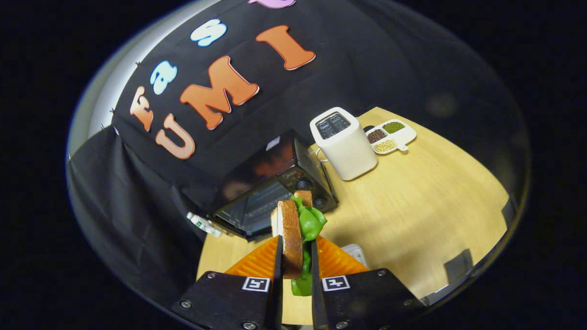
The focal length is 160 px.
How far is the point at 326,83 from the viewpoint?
606 millimetres

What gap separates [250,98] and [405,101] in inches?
30.53

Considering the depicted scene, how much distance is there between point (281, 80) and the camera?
59.9 cm

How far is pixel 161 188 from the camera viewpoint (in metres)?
0.885

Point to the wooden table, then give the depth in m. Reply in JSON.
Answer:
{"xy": [416, 214], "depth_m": 0.235}

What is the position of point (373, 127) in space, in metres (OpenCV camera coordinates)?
(0.304, -0.166, 0.536)

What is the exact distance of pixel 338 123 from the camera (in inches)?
15.97

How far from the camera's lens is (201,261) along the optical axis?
22.46 inches

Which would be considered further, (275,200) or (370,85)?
(370,85)

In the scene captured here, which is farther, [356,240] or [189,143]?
[189,143]

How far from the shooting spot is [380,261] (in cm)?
21.5

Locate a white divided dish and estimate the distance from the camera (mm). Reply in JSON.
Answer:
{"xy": [391, 135], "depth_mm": 412}

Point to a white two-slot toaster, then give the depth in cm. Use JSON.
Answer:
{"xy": [343, 143], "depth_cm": 34.3}

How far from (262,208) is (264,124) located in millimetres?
445

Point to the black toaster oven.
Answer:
(265, 193)

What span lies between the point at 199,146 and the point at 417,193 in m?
0.977

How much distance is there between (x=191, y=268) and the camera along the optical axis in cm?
69.4

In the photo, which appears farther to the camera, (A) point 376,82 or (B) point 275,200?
(A) point 376,82

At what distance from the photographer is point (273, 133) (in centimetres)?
75.4

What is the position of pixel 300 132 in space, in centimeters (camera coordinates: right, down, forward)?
(3.4, -18.0, 75.2)

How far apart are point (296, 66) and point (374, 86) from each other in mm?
375
